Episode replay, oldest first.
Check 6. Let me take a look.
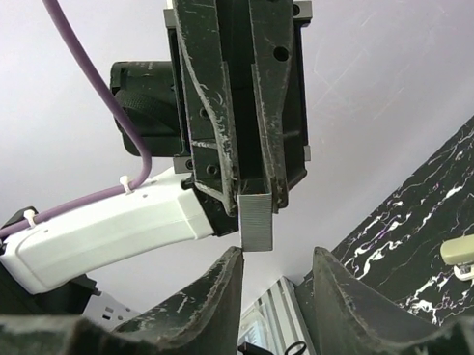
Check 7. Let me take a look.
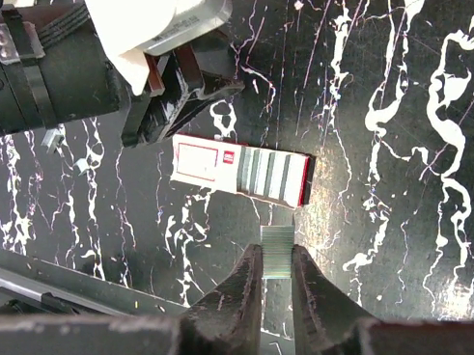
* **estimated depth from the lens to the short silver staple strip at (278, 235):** 0.142 meters
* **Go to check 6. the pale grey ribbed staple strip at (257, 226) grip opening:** 0.012 meters
